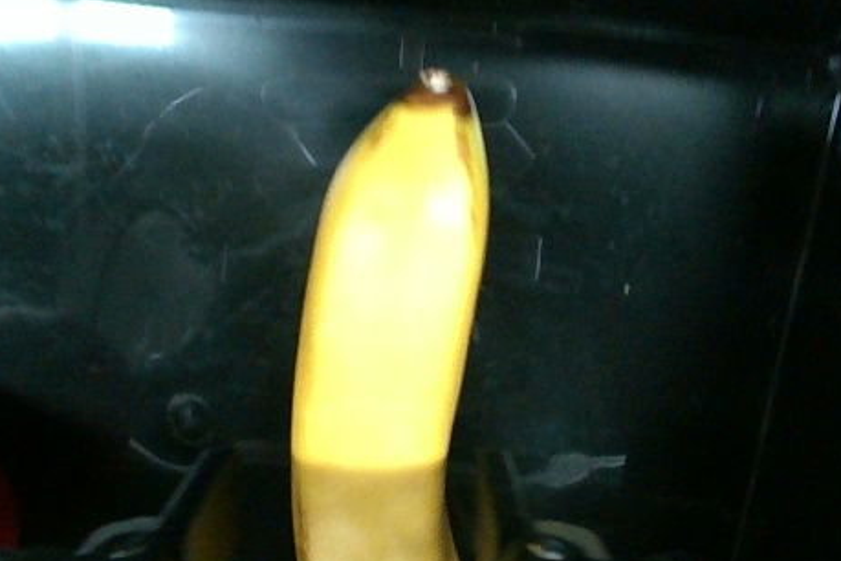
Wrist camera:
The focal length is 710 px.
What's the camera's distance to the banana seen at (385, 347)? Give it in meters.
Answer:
Roughly 0.139 m
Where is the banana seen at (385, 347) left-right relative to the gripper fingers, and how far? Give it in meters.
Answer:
Right: 0.008 m
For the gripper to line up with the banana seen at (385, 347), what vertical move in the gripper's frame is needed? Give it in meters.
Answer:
Up: 0.044 m
